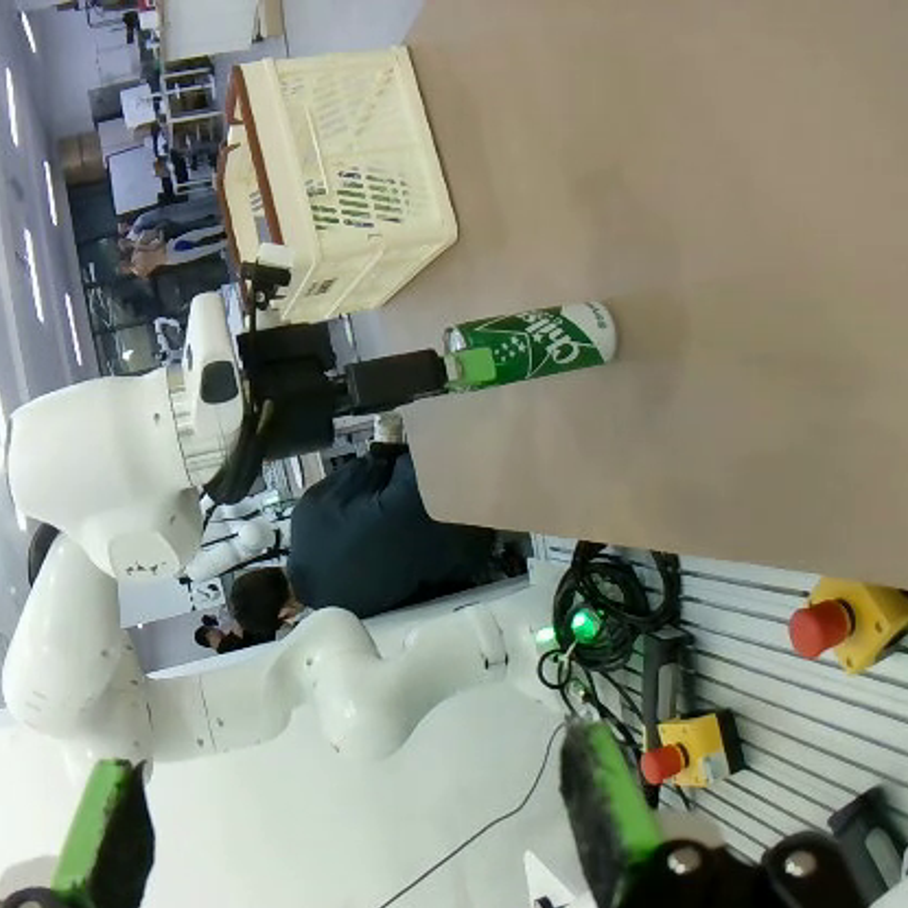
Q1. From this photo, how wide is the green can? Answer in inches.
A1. Around 2.1 inches.

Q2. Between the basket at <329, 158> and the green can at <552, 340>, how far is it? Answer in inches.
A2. Around 14.8 inches.

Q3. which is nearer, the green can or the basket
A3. The green can.

